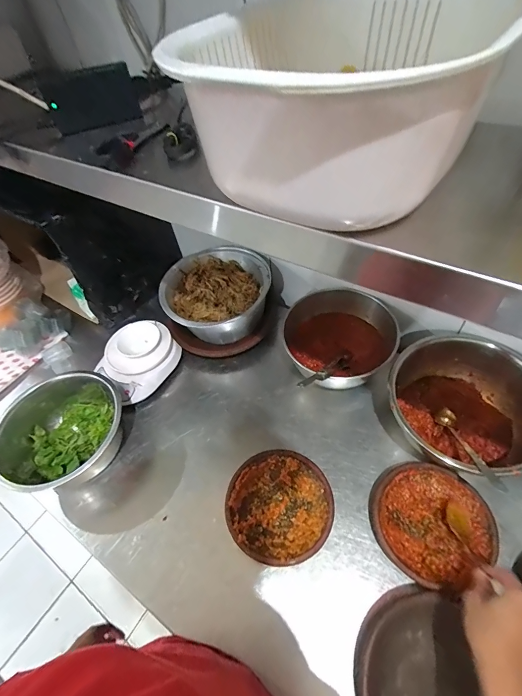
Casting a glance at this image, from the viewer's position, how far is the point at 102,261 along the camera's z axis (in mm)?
739

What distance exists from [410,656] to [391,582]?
76 millimetres

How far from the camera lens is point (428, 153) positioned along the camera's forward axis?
0.698 feet

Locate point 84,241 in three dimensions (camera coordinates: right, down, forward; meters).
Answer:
(-0.359, -0.216, 0.685)

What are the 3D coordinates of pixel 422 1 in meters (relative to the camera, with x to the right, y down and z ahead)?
(0.148, -0.316, 0.308)

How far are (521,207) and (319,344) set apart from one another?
1.232 feet

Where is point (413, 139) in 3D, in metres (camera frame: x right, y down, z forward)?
(0.091, -0.125, 0.202)

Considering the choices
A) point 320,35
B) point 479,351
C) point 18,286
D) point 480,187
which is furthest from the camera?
point 18,286

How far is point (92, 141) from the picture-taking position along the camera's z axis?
18.53 inches

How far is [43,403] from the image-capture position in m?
0.71

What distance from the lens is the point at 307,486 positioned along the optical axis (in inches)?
21.70

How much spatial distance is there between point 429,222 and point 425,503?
1.362 feet

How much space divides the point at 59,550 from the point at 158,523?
117.8 cm

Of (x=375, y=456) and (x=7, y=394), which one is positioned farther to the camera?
(x=7, y=394)

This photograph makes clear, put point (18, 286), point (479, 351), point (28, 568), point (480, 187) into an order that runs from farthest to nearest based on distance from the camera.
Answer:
point (28, 568) → point (18, 286) → point (479, 351) → point (480, 187)

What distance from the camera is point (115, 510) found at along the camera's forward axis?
632mm

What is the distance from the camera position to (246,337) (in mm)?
738

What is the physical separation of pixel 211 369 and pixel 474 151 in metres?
0.57

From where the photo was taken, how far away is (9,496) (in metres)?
1.54

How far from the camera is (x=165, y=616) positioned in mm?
474

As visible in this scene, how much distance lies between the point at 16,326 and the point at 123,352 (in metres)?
0.31

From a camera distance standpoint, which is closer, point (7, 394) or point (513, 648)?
point (513, 648)

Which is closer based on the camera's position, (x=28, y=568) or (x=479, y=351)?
(x=479, y=351)
